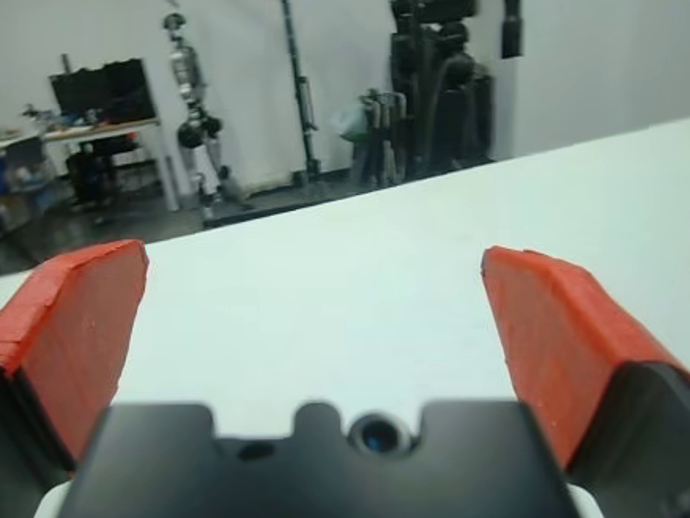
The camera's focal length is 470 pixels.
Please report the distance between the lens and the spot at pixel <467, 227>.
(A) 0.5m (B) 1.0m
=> A
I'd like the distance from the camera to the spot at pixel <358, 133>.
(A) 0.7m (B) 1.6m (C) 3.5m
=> C
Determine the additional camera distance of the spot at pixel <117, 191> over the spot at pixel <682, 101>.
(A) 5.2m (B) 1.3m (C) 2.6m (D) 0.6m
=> D
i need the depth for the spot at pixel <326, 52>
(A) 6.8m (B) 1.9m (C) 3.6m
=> C
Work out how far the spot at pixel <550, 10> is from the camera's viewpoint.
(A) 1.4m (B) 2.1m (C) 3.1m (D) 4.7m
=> C
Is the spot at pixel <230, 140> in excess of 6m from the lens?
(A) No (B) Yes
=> A
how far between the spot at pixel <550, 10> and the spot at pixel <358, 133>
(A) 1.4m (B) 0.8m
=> A
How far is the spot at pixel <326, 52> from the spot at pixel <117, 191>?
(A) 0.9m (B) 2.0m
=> B
